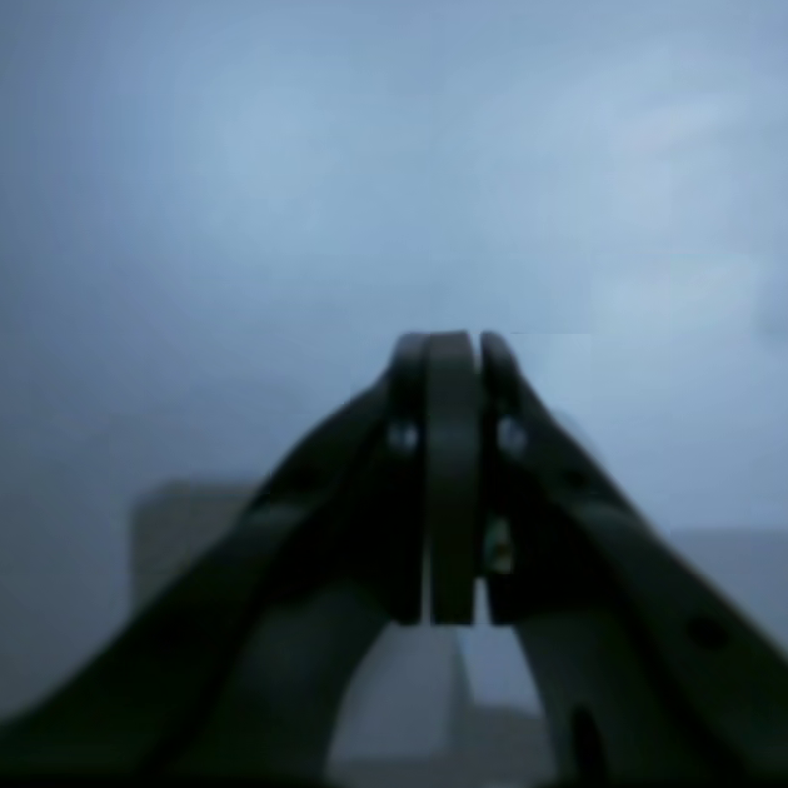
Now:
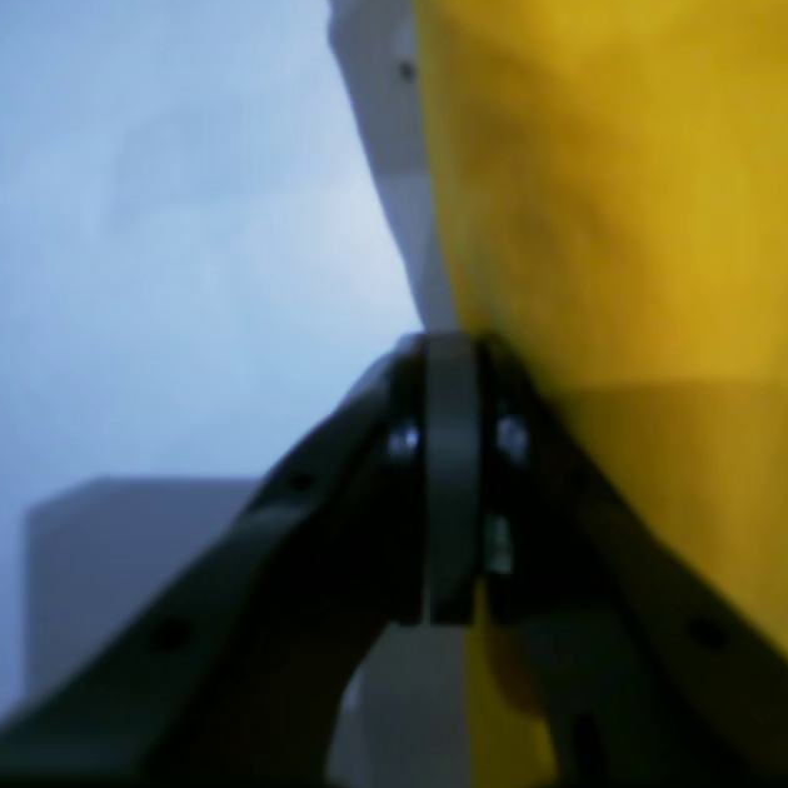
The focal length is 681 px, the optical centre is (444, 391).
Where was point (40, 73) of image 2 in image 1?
out of view
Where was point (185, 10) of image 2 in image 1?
out of view
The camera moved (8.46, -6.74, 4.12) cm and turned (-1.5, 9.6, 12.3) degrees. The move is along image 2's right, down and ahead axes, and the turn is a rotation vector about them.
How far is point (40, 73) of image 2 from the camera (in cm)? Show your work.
In image 1: out of view, so can't triangulate
Depth by eye ≈ 10.6 cm
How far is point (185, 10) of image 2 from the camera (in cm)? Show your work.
In image 1: out of view, so can't triangulate
Depth by eye ≈ 10.7 cm
